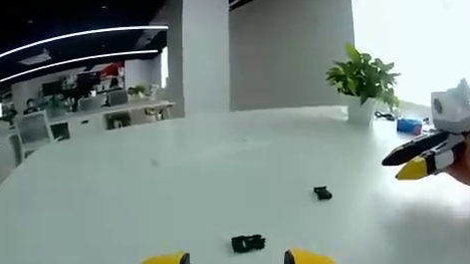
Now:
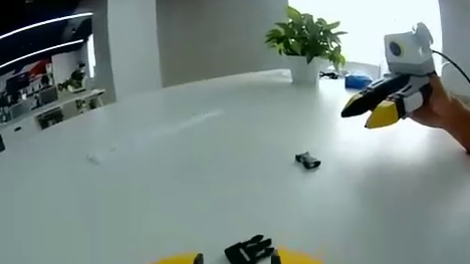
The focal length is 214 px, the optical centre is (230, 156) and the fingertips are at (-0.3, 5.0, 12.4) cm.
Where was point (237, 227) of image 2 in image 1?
[247, 227]
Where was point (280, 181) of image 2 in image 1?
[293, 206]
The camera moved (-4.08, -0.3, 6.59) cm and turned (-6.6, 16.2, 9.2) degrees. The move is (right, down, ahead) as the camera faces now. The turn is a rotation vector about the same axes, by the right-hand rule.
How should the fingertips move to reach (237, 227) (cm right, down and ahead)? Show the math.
Same point in image 1: (247, 227)
Lens distortion: small
Without the rotation = (247, 227) rotated by (6.6, -16.2, -9.2) degrees = (196, 202)
Parallax in x = 196 - 237 = -41 px
Pixels from centre = 196 - 230 = -34 px
Depth = (focal length * move right - pixels from centre * move ahead) / parallax = (214 * (-4.08) - (-34) * 6.59) / (-41) = (-873.12 - (-224.06)) / (-41) = -649.06 / (-41) = 15.8 cm
Right of the camera: about 0.5 cm
Down from the camera: about 5.5 cm
Offset = (right, down, depth) - fingertips = (0.5, 5.5, 15.8) - (-0.3, 5.0, 12.4) = (0.8, 0.5, 3.4) cm
Between the fingers? no
